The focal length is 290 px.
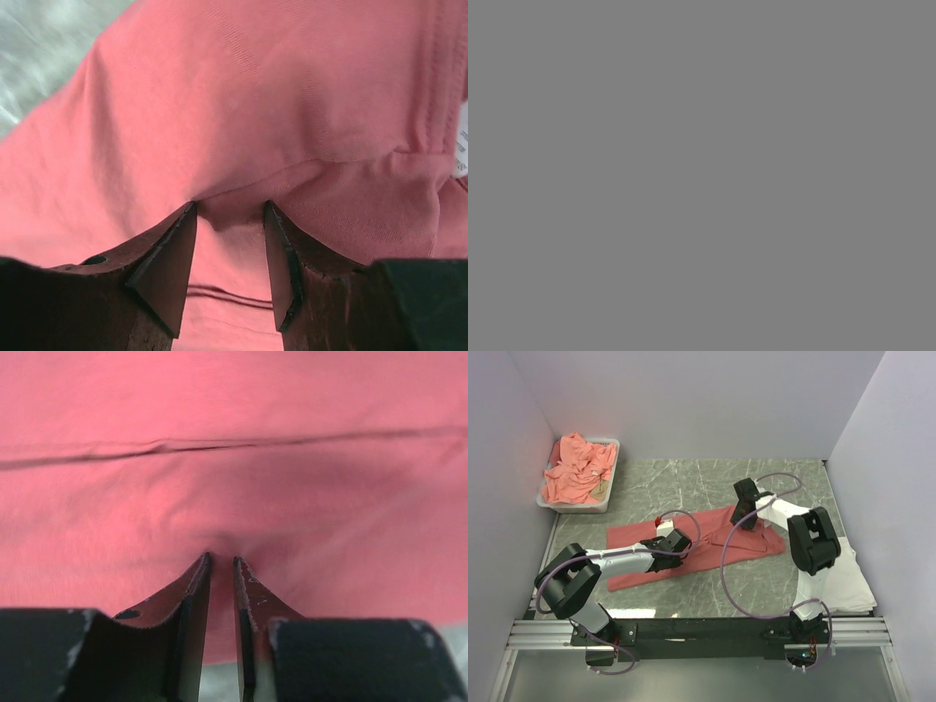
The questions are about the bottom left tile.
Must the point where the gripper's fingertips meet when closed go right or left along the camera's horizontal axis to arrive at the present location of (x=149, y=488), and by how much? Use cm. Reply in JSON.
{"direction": "left", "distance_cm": 3.6}

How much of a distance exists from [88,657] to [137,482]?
11.8 centimetres

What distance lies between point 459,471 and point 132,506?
176 mm

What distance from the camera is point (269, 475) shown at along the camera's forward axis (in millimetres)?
146

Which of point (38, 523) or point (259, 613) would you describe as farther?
point (38, 523)

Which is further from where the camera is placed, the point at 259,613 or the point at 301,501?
the point at 301,501

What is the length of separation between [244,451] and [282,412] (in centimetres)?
2.6

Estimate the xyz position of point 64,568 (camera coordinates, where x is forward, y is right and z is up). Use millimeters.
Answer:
(147, -87, -21)

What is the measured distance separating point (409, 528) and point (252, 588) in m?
0.114

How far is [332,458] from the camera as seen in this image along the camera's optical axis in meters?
0.147

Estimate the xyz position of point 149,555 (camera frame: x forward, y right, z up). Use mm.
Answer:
(150, -44, -14)

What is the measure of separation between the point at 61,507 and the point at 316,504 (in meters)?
0.129

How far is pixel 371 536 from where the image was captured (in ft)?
0.524

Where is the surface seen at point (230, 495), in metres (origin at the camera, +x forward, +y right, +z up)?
(0.146, -0.001, 0.017)

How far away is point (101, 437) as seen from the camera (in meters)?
0.133

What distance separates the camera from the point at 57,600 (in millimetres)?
151

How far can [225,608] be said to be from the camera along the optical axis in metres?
0.161

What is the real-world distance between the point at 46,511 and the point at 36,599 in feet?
0.160

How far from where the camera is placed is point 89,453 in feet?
0.442

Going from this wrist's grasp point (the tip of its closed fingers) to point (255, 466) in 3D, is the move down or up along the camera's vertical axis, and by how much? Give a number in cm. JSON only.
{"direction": "up", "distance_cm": 4.9}

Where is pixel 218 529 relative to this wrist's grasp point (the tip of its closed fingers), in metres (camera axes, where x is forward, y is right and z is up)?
(0.000, -0.001, 0.017)

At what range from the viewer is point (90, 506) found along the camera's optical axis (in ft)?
0.464

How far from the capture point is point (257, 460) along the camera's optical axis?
144mm

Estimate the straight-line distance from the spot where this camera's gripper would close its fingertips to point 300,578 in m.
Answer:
0.048

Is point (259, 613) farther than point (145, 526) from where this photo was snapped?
No
